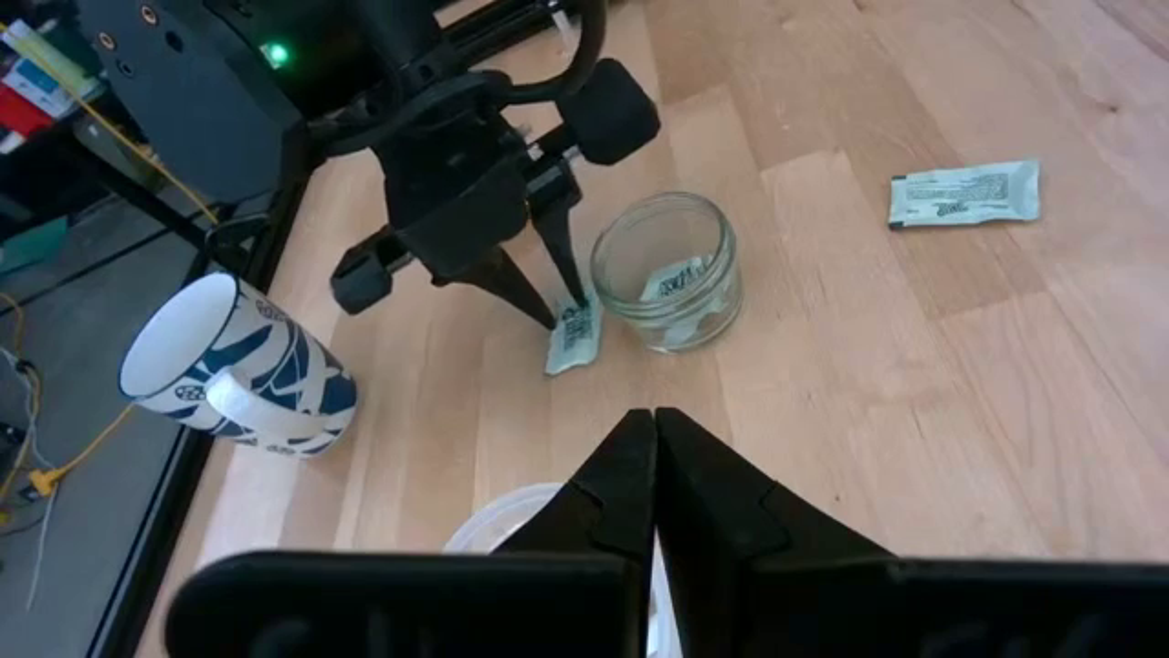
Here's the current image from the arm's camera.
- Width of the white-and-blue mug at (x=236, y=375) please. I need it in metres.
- About 0.077 m
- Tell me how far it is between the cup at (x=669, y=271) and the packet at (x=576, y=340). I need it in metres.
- About 0.067 m
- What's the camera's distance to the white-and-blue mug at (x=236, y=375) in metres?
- About 0.311 m
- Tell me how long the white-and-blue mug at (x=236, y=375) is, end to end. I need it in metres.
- About 0.128 m
